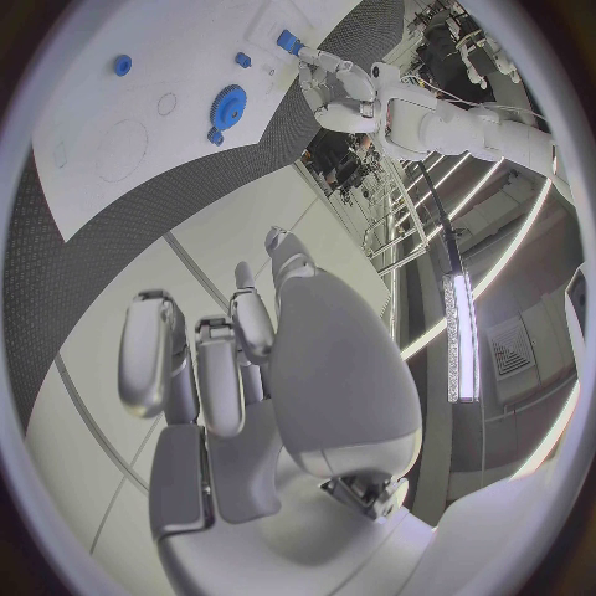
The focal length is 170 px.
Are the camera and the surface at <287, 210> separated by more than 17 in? yes
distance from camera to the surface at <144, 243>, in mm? 234 mm
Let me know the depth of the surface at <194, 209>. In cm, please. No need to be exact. 32 cm
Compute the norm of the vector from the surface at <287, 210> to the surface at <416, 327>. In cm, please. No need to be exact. 207 cm
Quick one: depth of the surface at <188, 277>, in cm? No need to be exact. 87 cm
